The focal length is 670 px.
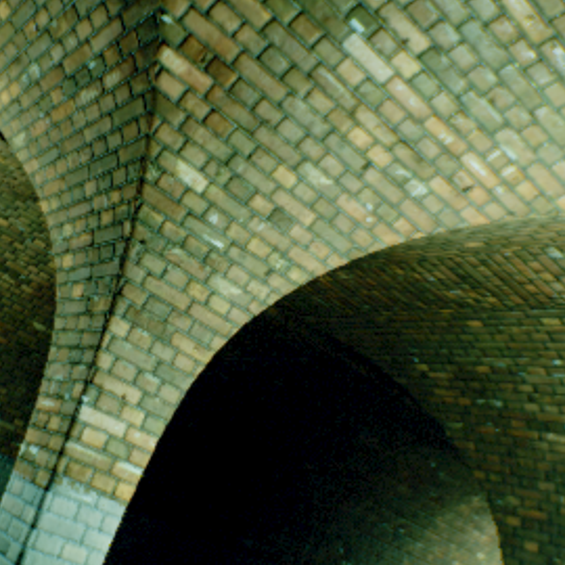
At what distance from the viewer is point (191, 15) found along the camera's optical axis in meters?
2.90

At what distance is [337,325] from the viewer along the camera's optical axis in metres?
7.25

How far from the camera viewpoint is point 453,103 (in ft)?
11.4

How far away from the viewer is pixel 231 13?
9.66ft

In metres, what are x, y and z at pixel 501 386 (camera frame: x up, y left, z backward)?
(-0.93, -1.85, -6.52)

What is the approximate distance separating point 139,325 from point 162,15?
1482 mm

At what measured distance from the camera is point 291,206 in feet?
11.9

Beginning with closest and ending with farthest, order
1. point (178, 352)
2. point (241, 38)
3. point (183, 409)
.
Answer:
point (241, 38)
point (178, 352)
point (183, 409)

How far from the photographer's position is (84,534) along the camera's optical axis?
10.5ft

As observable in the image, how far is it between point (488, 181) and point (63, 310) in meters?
2.39

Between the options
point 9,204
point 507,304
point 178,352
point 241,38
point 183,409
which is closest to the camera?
point 241,38

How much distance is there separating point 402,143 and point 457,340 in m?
3.28

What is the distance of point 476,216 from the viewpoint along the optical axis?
13.1 feet

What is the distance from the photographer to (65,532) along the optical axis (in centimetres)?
313

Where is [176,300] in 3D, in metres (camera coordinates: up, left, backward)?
(-0.09, 0.58, -3.49)

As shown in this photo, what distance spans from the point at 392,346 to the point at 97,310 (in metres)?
4.19

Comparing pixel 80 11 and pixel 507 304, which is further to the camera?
pixel 507 304

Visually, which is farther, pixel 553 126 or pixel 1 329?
pixel 1 329

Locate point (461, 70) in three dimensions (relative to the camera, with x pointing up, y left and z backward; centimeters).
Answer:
(96, -76, -333)

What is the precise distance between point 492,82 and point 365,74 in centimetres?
59

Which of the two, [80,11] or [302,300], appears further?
[302,300]

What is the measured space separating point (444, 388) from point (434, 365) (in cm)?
27

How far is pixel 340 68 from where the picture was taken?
10.6 feet
